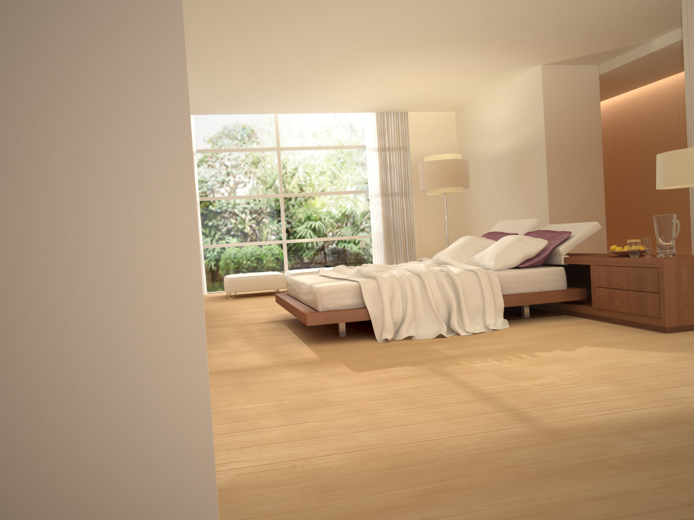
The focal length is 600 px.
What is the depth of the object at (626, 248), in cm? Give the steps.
Edge pixels: (610, 247), (644, 247)
Actual size ≈ 29.1 cm
Size in the image = 644 - 610 = 34 px
Depth = focal length * actual size / size in the image = 600 * 29.1 / 34 = 513.5 cm
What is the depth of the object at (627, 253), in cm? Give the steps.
Edge pixels: (609, 252), (645, 251)
Actual size ≈ 29.9 cm
Size in the image = sqrt((645 - 609)^2 + (252 - 251)^2) = 36 px
Depth = focal length * actual size / size in the image = 600 * 29.9 / 36 = 498.3 cm
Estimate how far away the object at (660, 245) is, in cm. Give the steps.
Edge pixels: (657, 236), (659, 257)
Actual size ≈ 16.3 cm
Size in the image = sqrt((659 - 657)^2 + (257 - 236)^2) = 21 px
Depth = focal length * actual size / size in the image = 600 * 16.3 / 21 = 465.7 cm
